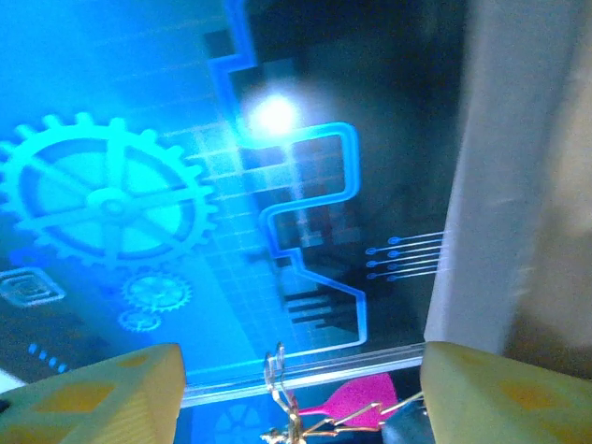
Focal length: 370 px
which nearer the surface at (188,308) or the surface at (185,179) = surface at (185,179)
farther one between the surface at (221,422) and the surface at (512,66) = surface at (221,422)
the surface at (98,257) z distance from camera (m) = 0.581
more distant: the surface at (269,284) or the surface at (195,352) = surface at (195,352)
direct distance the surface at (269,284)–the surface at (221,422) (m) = 0.449
